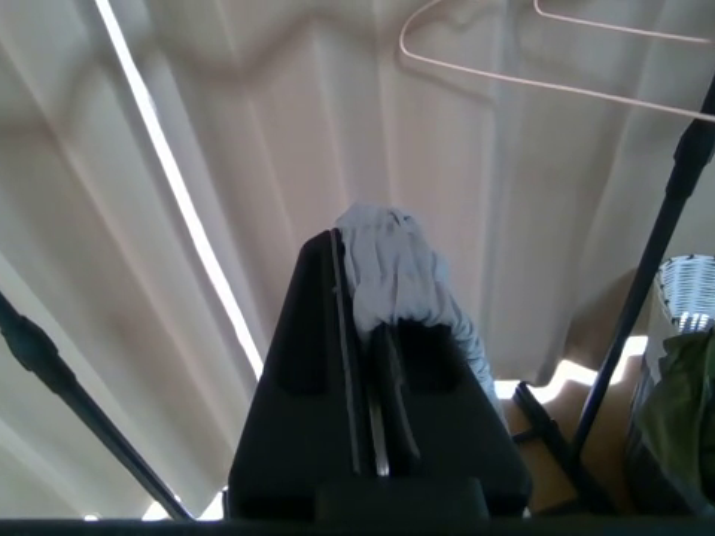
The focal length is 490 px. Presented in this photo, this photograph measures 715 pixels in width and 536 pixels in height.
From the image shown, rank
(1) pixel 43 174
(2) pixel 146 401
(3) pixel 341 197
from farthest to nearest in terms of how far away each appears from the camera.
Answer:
(2) pixel 146 401 > (3) pixel 341 197 > (1) pixel 43 174

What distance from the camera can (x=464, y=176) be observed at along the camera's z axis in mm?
701

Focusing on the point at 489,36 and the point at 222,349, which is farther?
the point at 222,349

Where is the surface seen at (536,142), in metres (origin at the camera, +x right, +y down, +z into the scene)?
(0.259, -0.184, 0.732)

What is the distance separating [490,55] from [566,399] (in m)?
0.92

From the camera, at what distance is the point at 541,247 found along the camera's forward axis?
2.929 ft

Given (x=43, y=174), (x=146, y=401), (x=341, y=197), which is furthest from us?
(x=146, y=401)

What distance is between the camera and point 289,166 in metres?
0.63

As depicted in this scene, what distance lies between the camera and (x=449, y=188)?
0.72 metres

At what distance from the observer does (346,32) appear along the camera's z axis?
0.53 metres

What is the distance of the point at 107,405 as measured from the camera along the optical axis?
0.73 metres

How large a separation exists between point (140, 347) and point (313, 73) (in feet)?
1.64

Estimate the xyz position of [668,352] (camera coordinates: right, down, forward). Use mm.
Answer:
(454, 124, 756)

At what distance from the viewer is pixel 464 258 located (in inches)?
31.97

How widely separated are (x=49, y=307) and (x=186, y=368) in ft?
1.01

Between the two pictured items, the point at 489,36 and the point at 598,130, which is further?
the point at 598,130

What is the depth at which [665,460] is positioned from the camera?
77.3 cm

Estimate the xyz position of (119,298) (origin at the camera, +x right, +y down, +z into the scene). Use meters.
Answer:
(-0.344, 0.044, 0.676)

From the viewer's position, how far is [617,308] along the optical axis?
1.08 meters

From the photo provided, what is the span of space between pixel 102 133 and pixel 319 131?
0.24 meters

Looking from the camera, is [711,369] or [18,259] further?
[711,369]

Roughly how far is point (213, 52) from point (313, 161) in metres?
0.17

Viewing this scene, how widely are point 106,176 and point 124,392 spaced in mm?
378
